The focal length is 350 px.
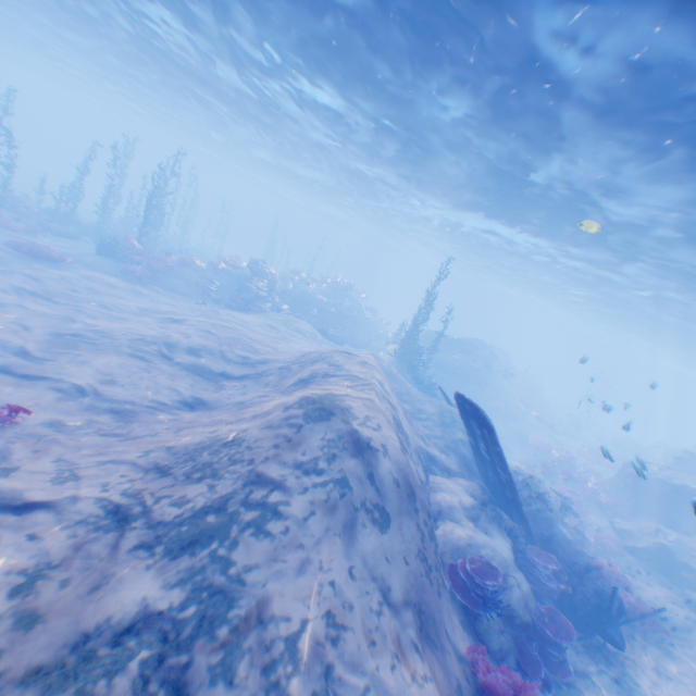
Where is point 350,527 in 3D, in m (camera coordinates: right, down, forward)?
(0.04, 2.61, 5.05)

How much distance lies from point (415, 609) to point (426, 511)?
187cm

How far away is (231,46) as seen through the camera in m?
16.0

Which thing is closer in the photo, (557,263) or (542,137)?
(542,137)

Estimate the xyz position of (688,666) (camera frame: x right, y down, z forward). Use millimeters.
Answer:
(10088, 9412, 10297)

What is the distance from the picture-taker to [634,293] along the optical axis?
2627 cm

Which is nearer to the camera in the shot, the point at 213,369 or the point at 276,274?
the point at 213,369

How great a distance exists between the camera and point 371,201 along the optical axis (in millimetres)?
35375

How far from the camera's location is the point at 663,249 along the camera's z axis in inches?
667

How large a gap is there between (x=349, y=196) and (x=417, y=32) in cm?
2828

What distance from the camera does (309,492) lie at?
16.7 ft

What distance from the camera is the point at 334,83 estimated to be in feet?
49.8

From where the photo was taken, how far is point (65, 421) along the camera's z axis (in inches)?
283

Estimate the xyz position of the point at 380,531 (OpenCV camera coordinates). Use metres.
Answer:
(0.49, 2.82, 5.35)

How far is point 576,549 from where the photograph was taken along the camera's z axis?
10.7m

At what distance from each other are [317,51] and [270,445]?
15.1 metres

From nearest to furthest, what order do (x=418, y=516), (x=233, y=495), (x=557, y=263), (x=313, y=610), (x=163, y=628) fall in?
(x=163, y=628)
(x=313, y=610)
(x=233, y=495)
(x=418, y=516)
(x=557, y=263)

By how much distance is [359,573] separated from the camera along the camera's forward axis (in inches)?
184

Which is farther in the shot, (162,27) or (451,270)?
(451,270)

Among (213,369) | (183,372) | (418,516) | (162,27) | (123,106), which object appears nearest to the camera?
(418,516)

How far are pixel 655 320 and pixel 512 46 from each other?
33.2m

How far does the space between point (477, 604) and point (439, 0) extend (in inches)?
558

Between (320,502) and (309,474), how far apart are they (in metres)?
0.46
